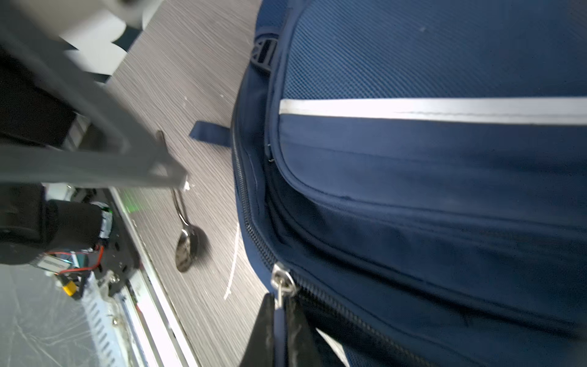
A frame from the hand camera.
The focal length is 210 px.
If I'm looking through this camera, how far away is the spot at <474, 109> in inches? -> approximately 3.7 inches
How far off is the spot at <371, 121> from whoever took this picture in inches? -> approximately 4.4 inches
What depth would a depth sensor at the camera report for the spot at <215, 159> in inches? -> approximately 10.8 inches
